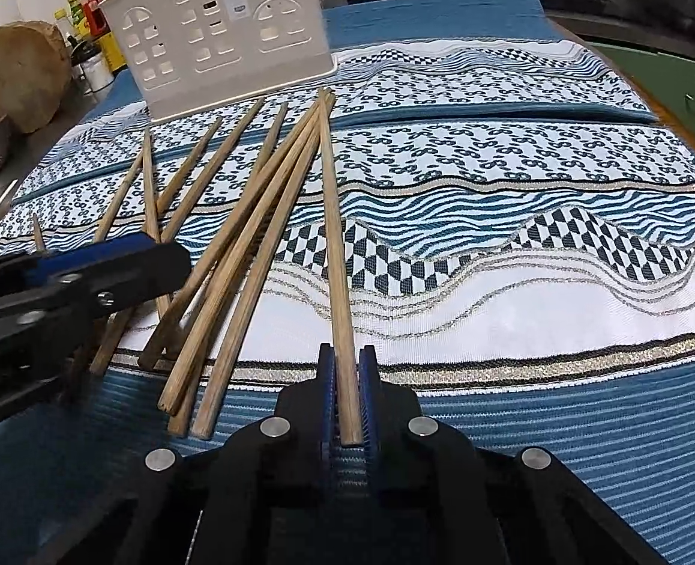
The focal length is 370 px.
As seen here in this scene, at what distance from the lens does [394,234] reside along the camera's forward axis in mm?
167

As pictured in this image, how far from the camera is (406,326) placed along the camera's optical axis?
5.48 inches

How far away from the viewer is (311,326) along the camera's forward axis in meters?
0.146

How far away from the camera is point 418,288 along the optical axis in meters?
0.148

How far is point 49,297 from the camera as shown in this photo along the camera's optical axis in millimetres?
69

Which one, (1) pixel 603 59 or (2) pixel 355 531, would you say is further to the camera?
(1) pixel 603 59

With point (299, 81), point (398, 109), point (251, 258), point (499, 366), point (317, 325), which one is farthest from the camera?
point (299, 81)

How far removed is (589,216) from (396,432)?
14.3 cm

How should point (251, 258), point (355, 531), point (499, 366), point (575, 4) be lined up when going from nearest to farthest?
point (355, 531), point (499, 366), point (251, 258), point (575, 4)

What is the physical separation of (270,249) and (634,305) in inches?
6.55

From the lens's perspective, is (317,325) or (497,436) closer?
(497,436)

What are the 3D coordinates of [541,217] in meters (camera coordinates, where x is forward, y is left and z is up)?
(0.157, -0.092, 0.030)

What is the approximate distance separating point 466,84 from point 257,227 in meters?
0.190

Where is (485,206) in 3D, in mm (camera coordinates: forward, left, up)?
(167, -66, 36)

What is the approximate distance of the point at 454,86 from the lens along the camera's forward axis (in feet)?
0.783

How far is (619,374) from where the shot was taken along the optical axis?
4.25 inches

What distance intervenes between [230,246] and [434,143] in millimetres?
128

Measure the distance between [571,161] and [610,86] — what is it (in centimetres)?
13.1

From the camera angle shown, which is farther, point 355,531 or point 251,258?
point 251,258

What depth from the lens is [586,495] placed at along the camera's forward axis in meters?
0.053

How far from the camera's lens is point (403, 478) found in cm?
7.0

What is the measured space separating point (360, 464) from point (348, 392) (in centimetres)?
2.5

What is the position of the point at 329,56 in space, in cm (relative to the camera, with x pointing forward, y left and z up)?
(27.8, 1.5, 19.5)
